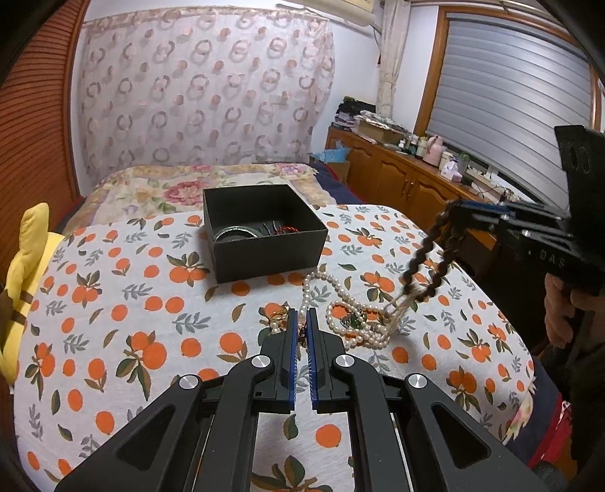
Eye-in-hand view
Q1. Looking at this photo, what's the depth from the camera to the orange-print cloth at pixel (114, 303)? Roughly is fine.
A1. I'd estimate 19 centimeters.

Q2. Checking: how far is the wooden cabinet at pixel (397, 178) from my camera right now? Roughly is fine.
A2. 151 centimeters, roughly.

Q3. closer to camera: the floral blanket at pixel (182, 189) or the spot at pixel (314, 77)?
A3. Looks like the floral blanket at pixel (182, 189).

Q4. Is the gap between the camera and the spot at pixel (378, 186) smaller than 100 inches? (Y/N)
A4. Y.

